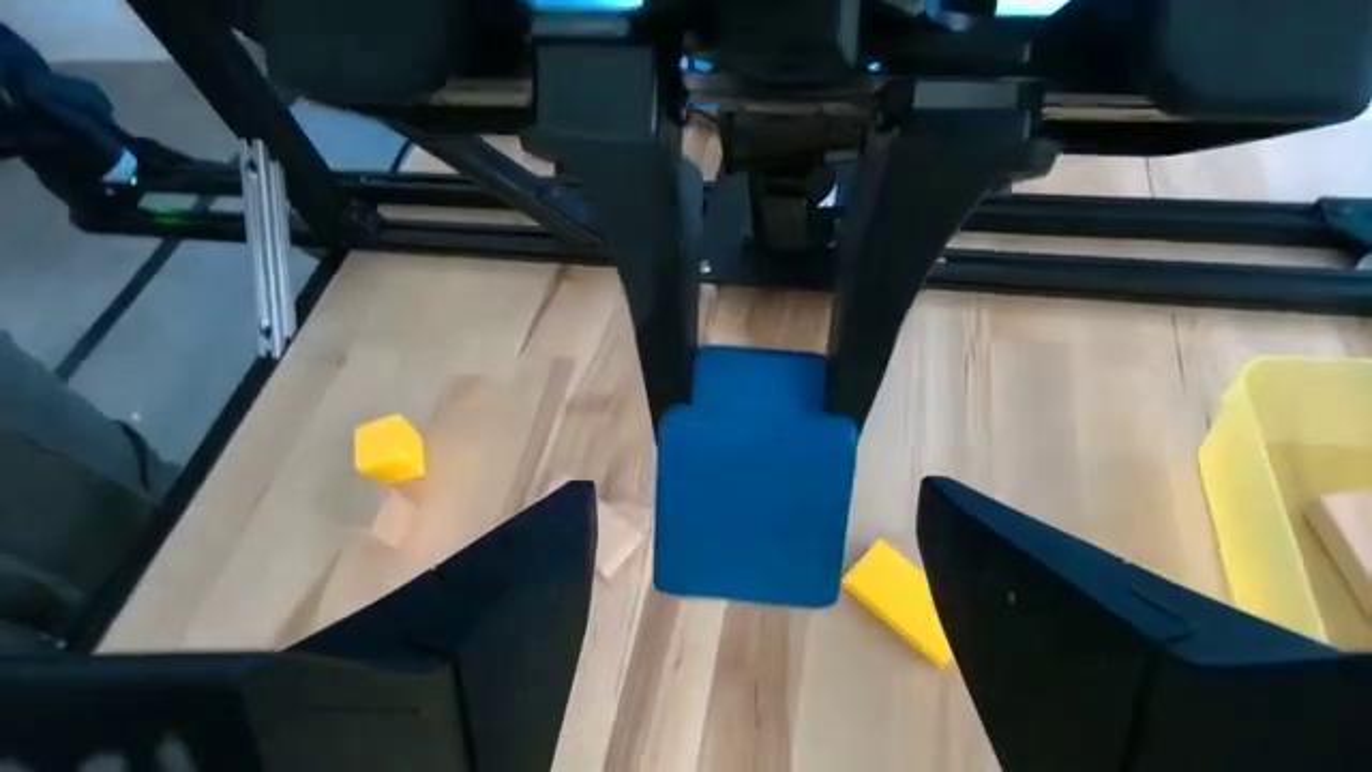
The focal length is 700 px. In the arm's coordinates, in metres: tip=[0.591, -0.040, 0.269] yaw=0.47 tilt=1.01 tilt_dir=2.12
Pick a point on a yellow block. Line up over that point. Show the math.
Yellow block: at (389, 442)
Spot straight below the gripper: (796, 771)
Offset right in the picture ≈ -0.228 m
Offset up in the picture ≈ 0.173 m
Picture right, in the arm's axes = (cos(yaw), sin(yaw)) = (cos(0.47), sin(0.47)) = (0.892, 0.453)
Picture up, in the arm's axes = (-sin(yaw), cos(yaw)) = (-0.453, 0.892)
Move = offset right · picture right + offset up · picture up = -0.228 · (0.892, 0.453) + 0.173 · (-0.453, 0.892) = (-0.282, 0.051) m
New position = tip + move = (0.591, -0.040) + (-0.282, 0.051) = (0.309, 0.011) m
Distance to move = √((-0.282)² + 0.051²) = 0.287 m
Lined up to begin with (within 0.02 m)? 0.287 ≥ 0.02, so no
